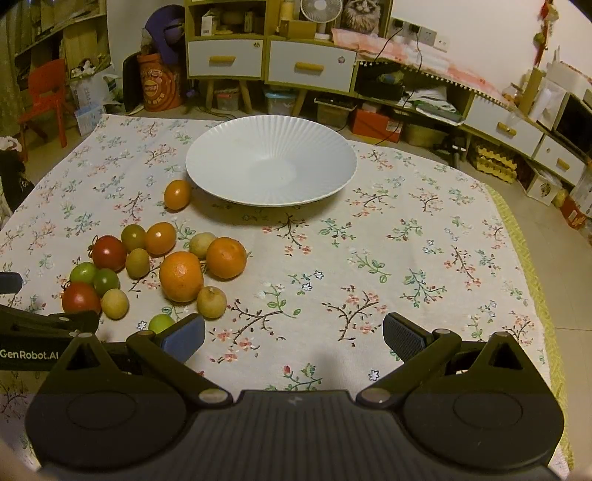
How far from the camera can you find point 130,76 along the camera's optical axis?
103.7cm

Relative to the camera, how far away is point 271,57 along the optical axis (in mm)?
957

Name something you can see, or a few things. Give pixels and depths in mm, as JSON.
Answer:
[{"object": "white plate", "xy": [335, 185], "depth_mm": 290}, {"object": "counter", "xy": [407, 266], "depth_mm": 266}]

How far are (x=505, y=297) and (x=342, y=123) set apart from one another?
3.728 ft

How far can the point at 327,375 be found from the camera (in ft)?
0.639

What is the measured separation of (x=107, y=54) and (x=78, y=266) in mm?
1856

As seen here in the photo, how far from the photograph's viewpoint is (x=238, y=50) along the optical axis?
941mm

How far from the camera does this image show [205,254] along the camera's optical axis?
9.88 inches

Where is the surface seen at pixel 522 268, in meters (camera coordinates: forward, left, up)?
(0.285, -0.318, -0.022)

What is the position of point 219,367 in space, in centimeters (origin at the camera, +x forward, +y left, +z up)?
(19.4, 5.7, -8.9)

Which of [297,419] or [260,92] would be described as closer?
[297,419]

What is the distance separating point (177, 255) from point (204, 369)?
0.096 metres

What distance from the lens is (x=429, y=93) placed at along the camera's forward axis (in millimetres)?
969

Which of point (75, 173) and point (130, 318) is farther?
point (75, 173)

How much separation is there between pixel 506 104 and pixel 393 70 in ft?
1.899

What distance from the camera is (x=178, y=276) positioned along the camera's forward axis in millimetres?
207

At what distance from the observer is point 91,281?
0.704 ft

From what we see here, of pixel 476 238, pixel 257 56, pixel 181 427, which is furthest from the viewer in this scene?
pixel 257 56
